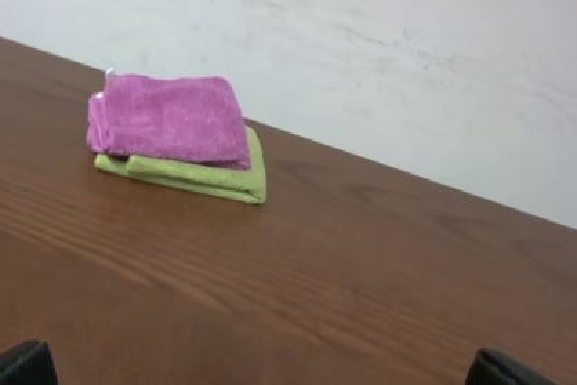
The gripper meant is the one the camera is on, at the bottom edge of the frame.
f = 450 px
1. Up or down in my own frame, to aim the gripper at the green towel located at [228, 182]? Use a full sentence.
To aim directly at the green towel located at [228, 182], the end effector must shift, in its own frame, down.
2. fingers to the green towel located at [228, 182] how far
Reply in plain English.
Straight-line range from the fingertips to the green towel located at [228, 182]: 351mm.
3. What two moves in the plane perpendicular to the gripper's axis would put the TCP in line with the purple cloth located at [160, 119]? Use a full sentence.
To center the purple cloth located at [160, 119] on the tool axis, the gripper moves 95mm to the left and 42mm down.
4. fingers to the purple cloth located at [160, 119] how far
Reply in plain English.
Straight-line range from the fingertips to the purple cloth located at [160, 119]: 378mm.
